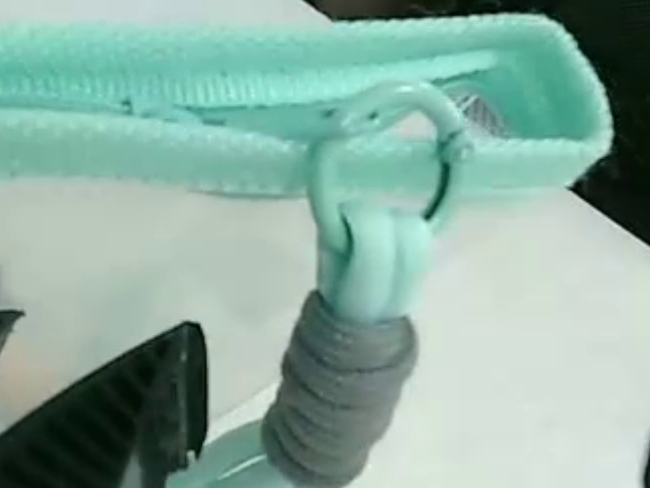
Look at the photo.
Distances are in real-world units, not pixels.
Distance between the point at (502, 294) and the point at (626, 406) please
Approx. 2.7 in
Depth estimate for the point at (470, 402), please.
Approx. 14.4 in
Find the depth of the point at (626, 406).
Approx. 15.4 in
